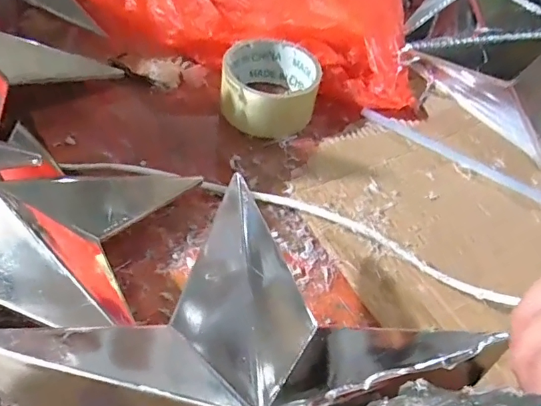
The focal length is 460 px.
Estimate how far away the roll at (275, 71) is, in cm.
40.2
